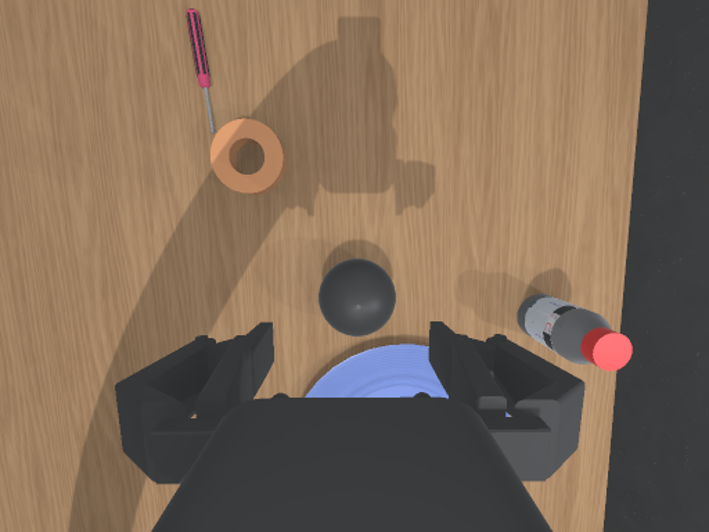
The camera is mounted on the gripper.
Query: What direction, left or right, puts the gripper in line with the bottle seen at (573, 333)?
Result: Right
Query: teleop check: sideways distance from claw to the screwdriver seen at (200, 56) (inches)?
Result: Left: 5.3 inches
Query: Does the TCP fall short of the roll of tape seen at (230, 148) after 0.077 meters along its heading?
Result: Yes
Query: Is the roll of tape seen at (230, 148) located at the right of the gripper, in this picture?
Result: No
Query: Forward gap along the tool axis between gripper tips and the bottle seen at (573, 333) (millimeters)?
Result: 108 millimeters
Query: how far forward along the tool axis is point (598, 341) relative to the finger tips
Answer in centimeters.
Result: 8.8 centimeters
